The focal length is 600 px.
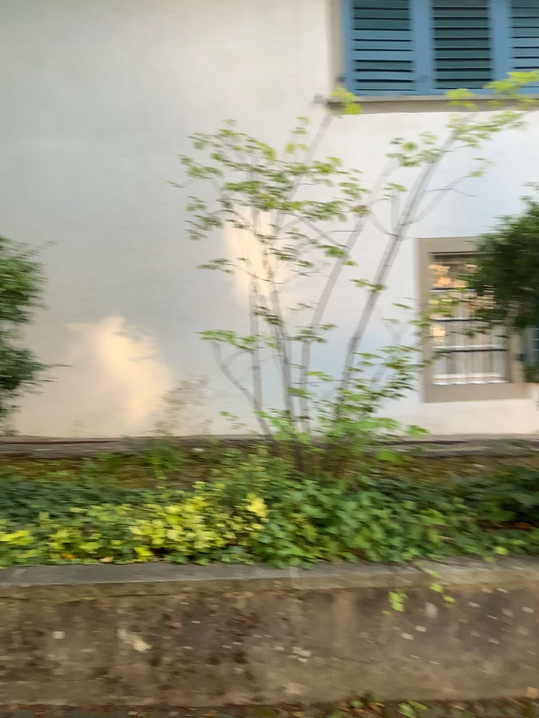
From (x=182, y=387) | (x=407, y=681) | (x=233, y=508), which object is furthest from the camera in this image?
(x=182, y=387)

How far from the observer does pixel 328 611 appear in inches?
87.4

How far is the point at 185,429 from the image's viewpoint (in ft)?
16.0

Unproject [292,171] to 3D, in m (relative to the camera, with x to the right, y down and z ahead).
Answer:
(0.11, -0.86, 2.86)

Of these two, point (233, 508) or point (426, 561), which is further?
point (233, 508)

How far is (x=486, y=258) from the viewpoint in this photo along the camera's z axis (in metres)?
2.89

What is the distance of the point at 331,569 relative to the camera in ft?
7.38

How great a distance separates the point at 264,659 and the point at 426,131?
2.59m

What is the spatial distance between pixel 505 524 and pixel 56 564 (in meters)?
1.83

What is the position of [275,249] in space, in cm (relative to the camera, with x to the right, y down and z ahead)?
(4, -57, 335)

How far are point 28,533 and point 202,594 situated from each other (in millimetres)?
805

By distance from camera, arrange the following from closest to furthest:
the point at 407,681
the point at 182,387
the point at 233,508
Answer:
the point at 407,681 → the point at 233,508 → the point at 182,387

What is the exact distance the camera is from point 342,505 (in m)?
2.53

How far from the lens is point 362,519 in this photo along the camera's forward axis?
250 centimetres

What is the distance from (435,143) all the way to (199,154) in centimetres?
130

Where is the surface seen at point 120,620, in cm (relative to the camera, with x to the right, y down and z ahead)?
(-54, 98, 216)

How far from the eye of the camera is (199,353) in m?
4.89

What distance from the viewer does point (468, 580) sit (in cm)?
225

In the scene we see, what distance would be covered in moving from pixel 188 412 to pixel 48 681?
2.87m

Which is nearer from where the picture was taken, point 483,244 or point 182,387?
point 483,244

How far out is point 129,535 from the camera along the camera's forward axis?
7.86ft

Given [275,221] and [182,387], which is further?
[182,387]

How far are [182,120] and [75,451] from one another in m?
2.26
